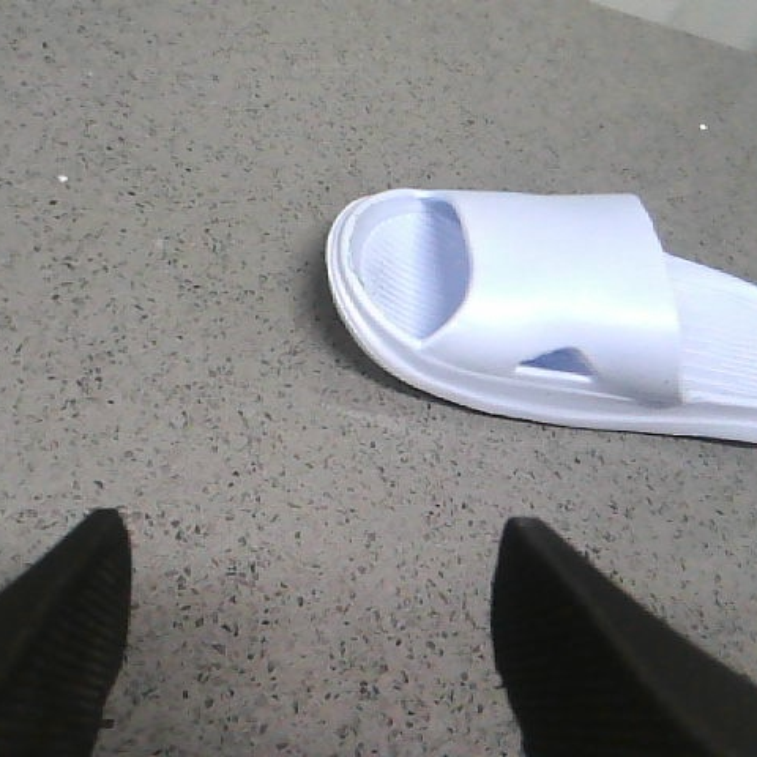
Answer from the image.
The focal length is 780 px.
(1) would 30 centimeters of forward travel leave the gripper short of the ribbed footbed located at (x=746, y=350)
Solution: no
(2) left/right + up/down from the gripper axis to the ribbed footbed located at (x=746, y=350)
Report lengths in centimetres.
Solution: right by 18.4 and down by 4.7
